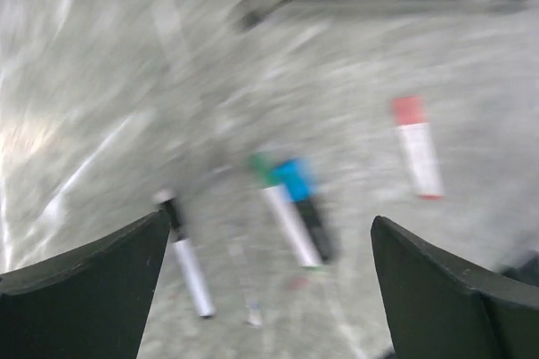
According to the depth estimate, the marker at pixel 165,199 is 27 cm from the camera.
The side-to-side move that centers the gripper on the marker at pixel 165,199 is 9 cm left.
